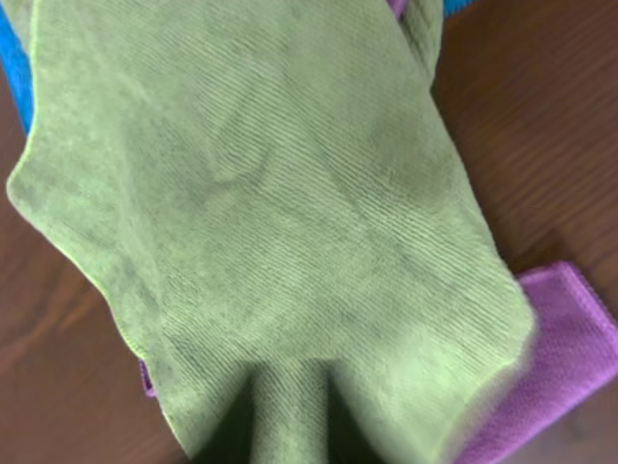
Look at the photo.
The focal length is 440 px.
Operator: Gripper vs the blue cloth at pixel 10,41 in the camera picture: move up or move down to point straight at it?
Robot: Up
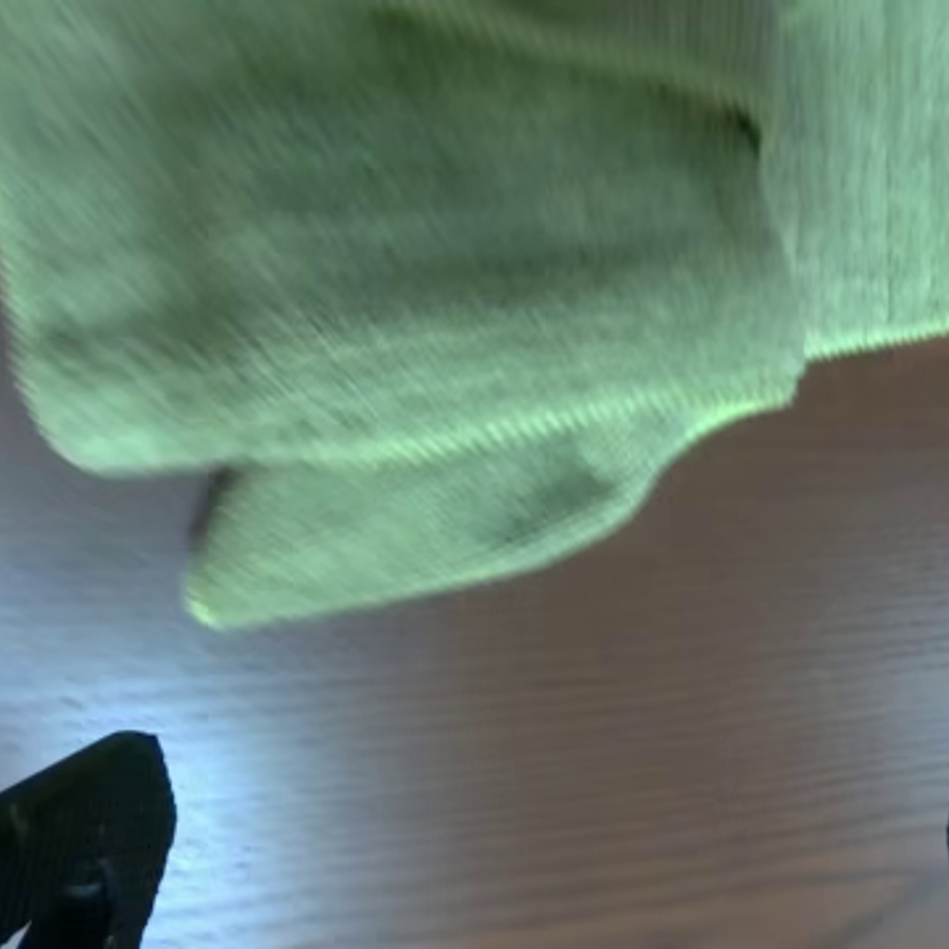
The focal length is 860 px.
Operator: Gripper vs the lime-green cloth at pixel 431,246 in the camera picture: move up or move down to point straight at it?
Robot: Up
